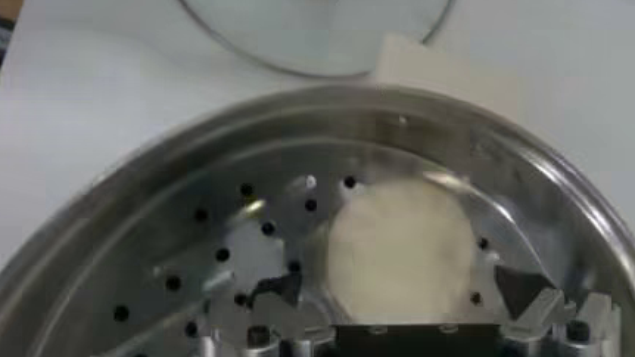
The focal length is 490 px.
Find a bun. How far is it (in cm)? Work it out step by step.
Position in the image: (401, 250)
Edge pixels: (326, 251), (478, 251)
Apparent size = 478 - 326 = 152 px
Actual size ≈ 8.2 cm
Depth = focal length * actual size / apparent size = 490 * 8.2 / 152 = 26.4 cm
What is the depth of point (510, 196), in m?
0.251
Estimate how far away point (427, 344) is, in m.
0.156
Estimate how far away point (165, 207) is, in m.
0.225
